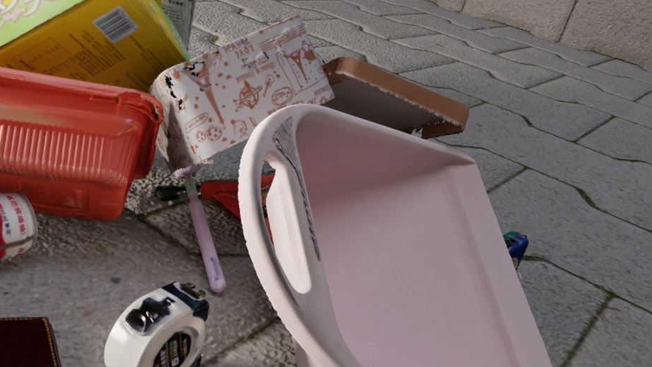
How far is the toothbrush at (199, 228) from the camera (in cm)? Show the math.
Opposite edges: (186, 167), (214, 293)
Real size across the view ≈ 12.0 cm
Size in pixels = √((214 - 186)² + (293 - 167)²) = 129 px
Focal length ≈ 650 px
Distance from the camera = focal length · real size / size in pixels = 650 · 12.0 / 129 = 60.5 cm
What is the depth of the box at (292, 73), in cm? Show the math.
Opposite edges: (157, 148), (466, 108)
Real size across the view ≈ 28.8 cm
Size in pixels = √((466 - 157)² + (148 - 108)²) = 312 px
Distance from the camera = focal length · real size / size in pixels = 650 · 28.8 / 312 = 60.0 cm
